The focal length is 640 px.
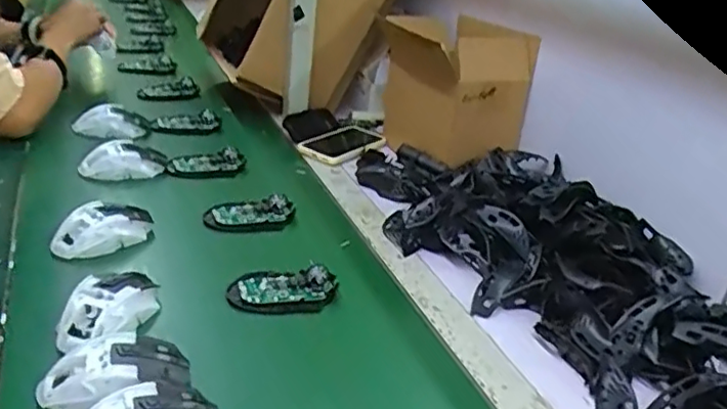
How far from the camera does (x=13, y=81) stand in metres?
1.06

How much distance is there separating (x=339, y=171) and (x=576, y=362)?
19.54 inches

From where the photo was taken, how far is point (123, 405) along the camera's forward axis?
1.586ft

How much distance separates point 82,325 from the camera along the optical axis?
0.58 metres

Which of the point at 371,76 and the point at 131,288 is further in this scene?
the point at 371,76

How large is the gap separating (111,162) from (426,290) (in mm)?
491

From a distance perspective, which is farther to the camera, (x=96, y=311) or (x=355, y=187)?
(x=355, y=187)

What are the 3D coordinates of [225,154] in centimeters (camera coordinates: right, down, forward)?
(-20.8, -7.5, 96.0)

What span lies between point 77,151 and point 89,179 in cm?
4.3

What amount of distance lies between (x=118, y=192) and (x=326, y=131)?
418 millimetres

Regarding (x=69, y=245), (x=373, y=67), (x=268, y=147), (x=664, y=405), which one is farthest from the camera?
(x=373, y=67)

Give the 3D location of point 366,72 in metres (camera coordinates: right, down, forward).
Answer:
(0.005, -0.256, 1.231)

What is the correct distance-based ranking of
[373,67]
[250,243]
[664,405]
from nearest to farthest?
1. [664,405]
2. [250,243]
3. [373,67]

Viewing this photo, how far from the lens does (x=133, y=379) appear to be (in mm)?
510

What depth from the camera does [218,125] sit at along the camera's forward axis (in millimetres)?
1139

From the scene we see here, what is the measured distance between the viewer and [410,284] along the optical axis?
2.432 feet

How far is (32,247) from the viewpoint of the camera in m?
0.72

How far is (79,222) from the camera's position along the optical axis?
0.74 m

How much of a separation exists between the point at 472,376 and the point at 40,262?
18.94 inches

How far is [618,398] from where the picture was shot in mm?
588

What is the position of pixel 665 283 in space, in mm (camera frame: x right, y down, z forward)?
(330, 87, 697)

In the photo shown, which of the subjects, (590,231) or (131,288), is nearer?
(131,288)

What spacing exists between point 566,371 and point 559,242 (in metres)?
0.19
